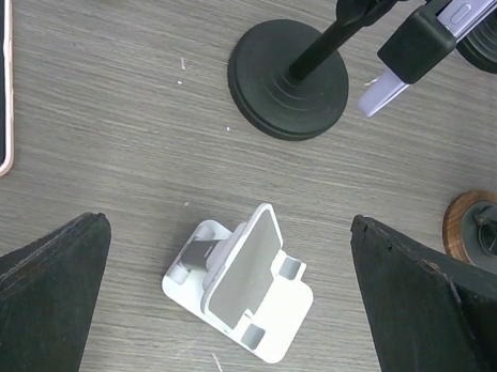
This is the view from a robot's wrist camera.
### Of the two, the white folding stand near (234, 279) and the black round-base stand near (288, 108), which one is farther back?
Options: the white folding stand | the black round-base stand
the black round-base stand

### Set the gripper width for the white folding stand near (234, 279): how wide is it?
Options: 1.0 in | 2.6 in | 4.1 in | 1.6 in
2.6 in

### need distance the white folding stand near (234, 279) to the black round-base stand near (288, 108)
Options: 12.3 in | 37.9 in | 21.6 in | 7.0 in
7.0 in

